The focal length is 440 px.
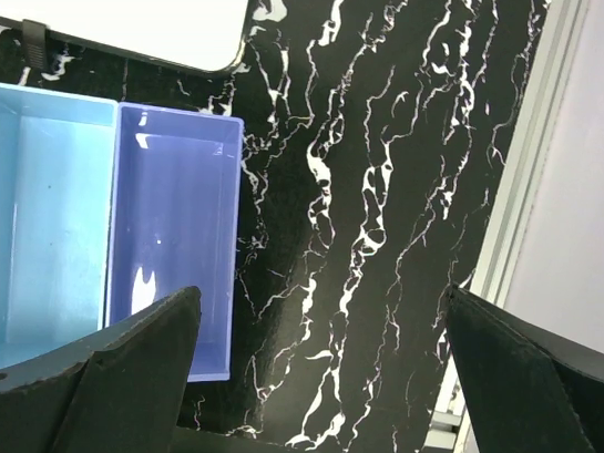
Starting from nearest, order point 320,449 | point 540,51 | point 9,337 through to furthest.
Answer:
point 9,337, point 320,449, point 540,51

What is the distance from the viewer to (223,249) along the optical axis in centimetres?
32.2

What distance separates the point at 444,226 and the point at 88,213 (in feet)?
0.98

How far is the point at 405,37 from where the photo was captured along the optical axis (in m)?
0.39

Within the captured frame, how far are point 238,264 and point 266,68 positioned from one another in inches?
6.34

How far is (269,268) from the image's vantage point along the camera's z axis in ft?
1.18

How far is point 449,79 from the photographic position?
40.1 cm

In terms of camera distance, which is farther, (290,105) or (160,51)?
(290,105)

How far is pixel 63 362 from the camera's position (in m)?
0.09

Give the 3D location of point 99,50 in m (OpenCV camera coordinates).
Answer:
(-0.143, -0.124, 0.316)

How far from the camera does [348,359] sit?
14.80 inches

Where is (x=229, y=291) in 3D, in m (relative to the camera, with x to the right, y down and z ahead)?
(-0.046, 0.042, 0.280)

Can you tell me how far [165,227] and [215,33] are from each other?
5.78 inches

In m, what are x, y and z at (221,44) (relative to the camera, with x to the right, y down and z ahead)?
(-0.058, -0.131, 0.319)

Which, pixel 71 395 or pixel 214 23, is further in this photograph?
pixel 214 23

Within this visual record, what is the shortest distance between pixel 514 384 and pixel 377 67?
0.34 metres

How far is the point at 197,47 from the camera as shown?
1.037 feet

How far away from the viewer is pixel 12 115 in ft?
0.97

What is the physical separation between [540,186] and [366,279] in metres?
0.24

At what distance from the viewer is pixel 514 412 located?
0.09 meters

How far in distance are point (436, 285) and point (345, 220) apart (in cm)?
10.8

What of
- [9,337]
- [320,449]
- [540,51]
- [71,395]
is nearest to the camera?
[71,395]

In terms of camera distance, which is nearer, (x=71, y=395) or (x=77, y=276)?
(x=71, y=395)
